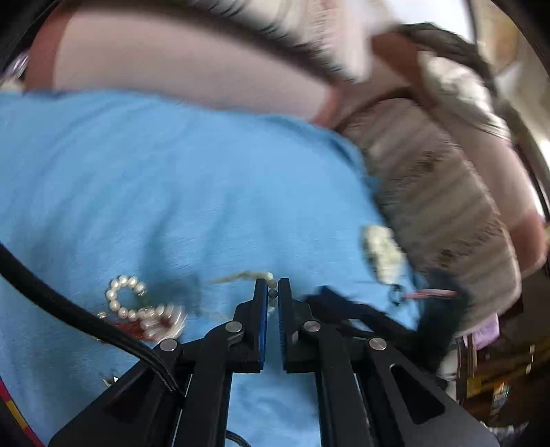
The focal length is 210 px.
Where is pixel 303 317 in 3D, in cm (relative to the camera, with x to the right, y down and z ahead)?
(1.3, 3.8, 8.7)

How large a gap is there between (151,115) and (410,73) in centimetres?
72.0

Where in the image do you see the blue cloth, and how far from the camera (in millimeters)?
[172, 172], 219 millimeters

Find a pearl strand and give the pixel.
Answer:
(272, 284)

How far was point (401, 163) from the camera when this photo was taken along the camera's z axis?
0.499 meters

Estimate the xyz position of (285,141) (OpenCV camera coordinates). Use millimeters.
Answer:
(26, -189, 421)

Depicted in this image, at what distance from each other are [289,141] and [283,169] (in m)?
0.113

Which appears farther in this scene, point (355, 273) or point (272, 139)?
point (272, 139)

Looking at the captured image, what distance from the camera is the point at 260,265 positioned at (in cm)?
23.7

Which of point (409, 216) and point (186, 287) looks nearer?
point (186, 287)

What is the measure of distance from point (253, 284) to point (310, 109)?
1.575 feet

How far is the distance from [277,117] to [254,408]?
0.538 metres

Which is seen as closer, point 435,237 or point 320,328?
point 320,328

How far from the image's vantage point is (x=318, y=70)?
0.407 meters

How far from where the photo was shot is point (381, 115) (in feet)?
1.694

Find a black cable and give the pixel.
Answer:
(69,316)

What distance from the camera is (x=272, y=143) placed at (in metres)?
0.384

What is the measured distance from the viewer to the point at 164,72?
0.252 metres

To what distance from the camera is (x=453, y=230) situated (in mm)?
404

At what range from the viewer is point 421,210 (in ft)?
1.542
